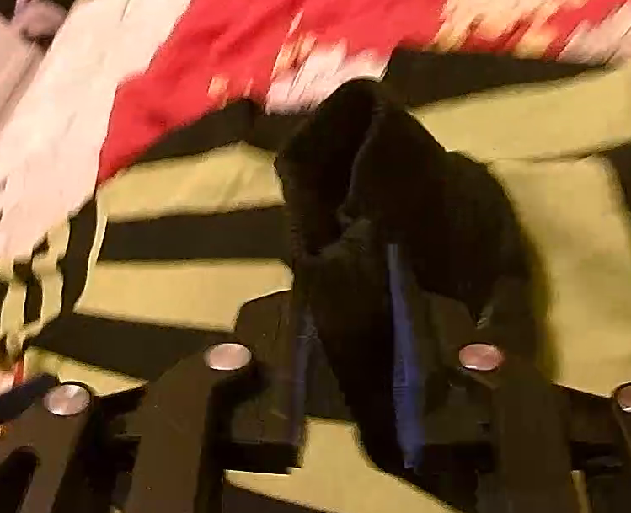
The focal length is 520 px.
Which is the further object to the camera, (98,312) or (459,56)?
(98,312)

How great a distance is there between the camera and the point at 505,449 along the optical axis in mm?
66

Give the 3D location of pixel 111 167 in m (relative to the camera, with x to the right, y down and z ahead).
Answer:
(-0.188, -0.075, 0.447)

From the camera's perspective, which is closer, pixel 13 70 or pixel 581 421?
pixel 581 421

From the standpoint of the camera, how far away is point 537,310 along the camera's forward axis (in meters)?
0.190

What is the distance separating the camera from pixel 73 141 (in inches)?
23.27

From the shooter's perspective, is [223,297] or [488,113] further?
[223,297]

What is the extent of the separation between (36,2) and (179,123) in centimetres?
160.3

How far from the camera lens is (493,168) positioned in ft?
0.742

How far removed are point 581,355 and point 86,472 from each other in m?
0.166

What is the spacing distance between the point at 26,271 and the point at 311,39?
0.355 m

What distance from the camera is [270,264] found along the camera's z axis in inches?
11.67

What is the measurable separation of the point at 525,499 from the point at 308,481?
182mm

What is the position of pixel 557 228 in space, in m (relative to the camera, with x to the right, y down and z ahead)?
(0.098, -0.008, 0.196)

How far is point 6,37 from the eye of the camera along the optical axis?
147.3cm

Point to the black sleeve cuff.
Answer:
[379, 171]

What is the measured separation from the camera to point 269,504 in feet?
0.747

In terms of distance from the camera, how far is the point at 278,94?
374 millimetres
